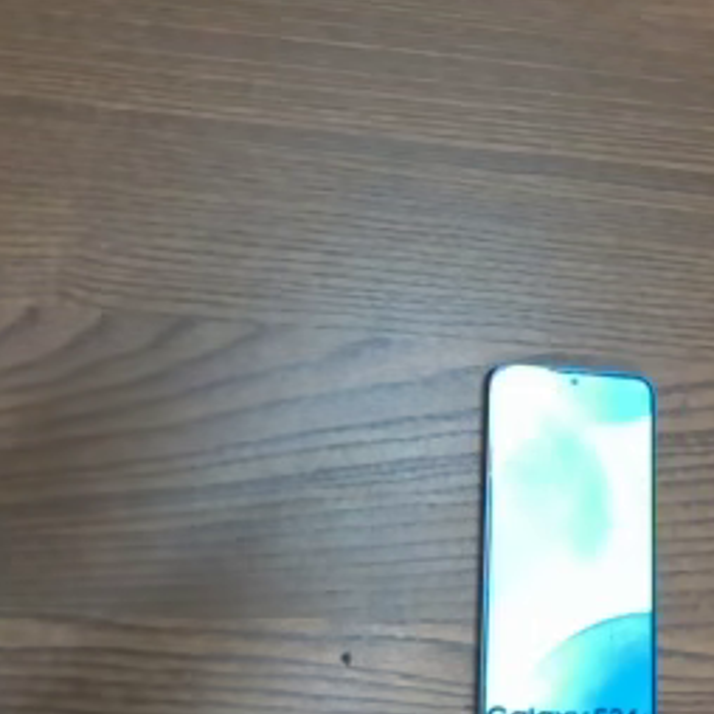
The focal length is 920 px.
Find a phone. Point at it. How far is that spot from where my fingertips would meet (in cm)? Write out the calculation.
Where the fingertips would meet: pixel (364, 639), depth ≈ 9.5 cm
Phone: pixel (569, 684), depth ≈ 37.2 cm
Ahead = object depth − fingertip depth = 37.2 − 9.5 = 27.7 cm
Right of the fingertips ≈ 8.1 cm
Down from the fingertips ≈ 11.7 cm
Straight-line distance = √(ahead² + right² + down²) = √(27.7² + 8.1² + 11.7²) = 31.1 cm
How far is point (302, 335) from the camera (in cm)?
39.0
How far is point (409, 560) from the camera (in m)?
0.38
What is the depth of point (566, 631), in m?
0.38
